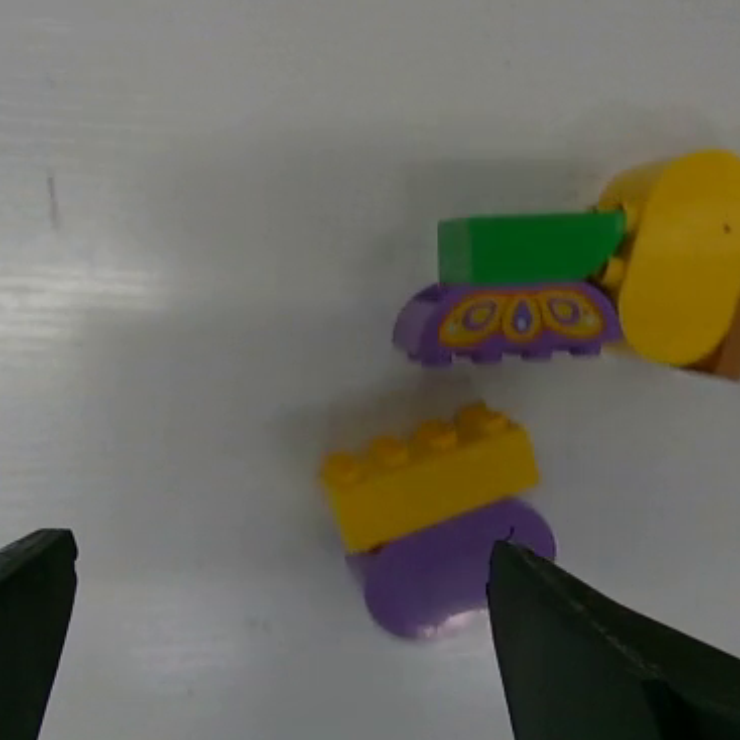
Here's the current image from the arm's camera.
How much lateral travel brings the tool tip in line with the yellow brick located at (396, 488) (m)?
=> 0.03 to the right
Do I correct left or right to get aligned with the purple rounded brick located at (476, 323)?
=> right
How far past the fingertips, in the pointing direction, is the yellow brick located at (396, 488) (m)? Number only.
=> 0.06
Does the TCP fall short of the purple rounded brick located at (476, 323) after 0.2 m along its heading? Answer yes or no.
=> no
